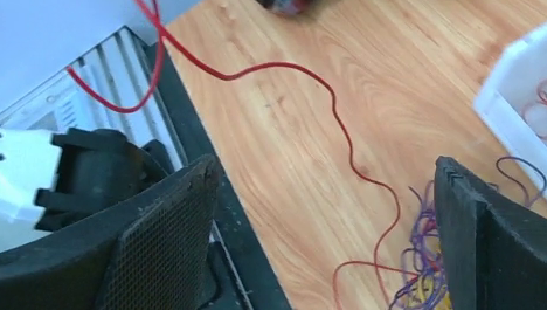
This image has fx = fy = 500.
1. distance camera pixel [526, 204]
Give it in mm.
387
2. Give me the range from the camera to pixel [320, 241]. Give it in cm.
45.7
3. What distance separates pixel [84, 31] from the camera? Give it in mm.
696
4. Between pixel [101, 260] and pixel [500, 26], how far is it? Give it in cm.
47.0
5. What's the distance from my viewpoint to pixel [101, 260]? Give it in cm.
8.4
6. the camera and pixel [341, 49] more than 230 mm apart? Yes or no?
Yes.
